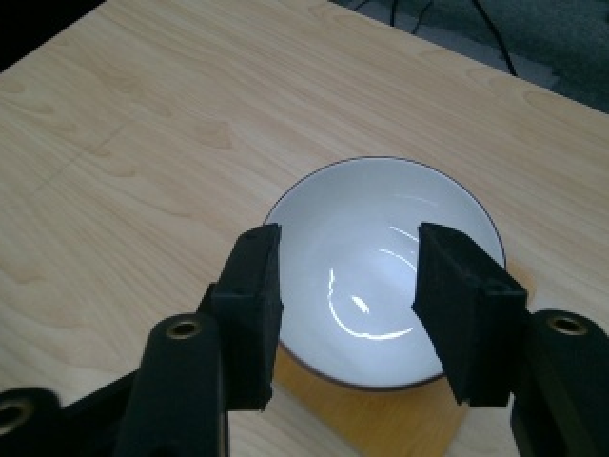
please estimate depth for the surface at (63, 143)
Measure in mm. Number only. 345
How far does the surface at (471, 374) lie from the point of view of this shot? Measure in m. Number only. 0.076
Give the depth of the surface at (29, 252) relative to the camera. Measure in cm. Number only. 29.8
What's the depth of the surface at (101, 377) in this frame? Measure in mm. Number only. 248
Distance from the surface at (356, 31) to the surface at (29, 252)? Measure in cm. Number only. 32.1
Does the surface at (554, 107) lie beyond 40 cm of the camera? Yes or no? no
